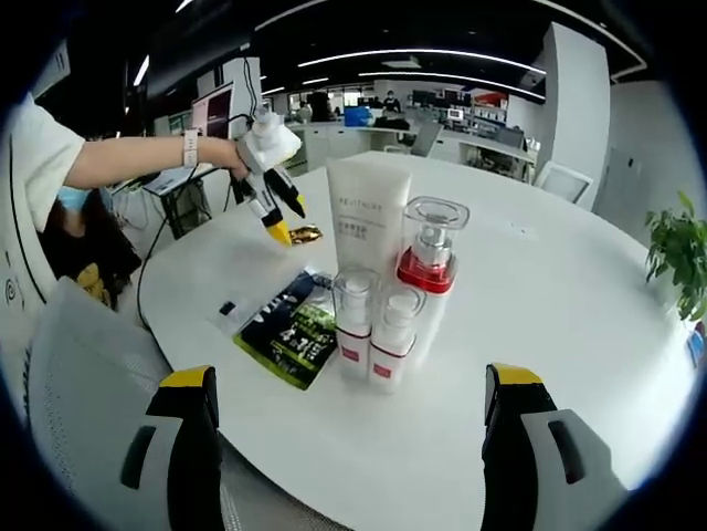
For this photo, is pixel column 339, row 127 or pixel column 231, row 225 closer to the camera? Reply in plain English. Between pixel column 339, row 127 and pixel column 231, row 225, the one closer to the camera is pixel column 231, row 225.
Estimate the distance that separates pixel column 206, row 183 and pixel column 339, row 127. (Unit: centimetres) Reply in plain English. The real-world distance between pixel column 206, row 183 and pixel column 339, row 127 is approximately 161.9 cm.
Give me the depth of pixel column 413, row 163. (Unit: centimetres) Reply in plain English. From the viewpoint of this photo, pixel column 413, row 163 is 88.8 cm away.
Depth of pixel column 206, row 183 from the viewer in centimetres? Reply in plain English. From where the picture was taken, pixel column 206, row 183 is about 164.9 cm away.
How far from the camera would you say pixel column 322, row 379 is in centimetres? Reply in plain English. As far as I can tell, pixel column 322, row 379 is 21.3 cm from the camera.
